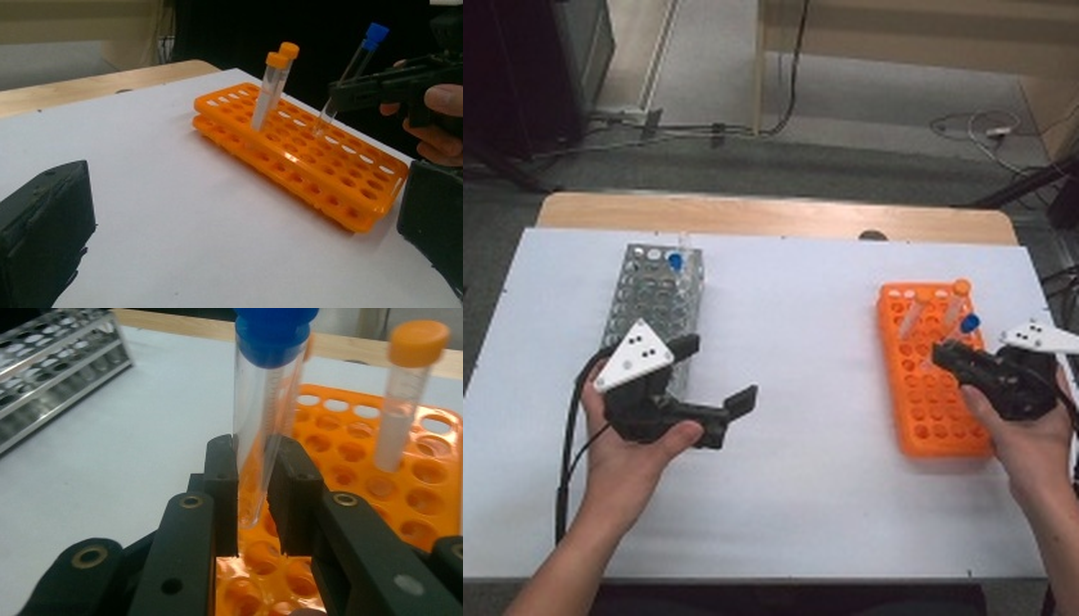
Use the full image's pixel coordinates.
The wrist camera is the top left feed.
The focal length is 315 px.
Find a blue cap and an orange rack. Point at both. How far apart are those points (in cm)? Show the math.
Blue cap: pixel (375, 34), depth ≈ 28.7 cm
Orange rack: pixel (311, 162), depth ≈ 33.5 cm
Offset in the image plane ≈ 12.6 cm
Depth offset = 33.5 - 28.7 = 4.8 cm
Straight-line distance = √(offset in the image plane² + depth offset²) = √(12.6² + 4.8²) = 13.5 cm
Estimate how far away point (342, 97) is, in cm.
30.2
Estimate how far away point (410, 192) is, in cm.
8.7
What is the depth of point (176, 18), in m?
1.447
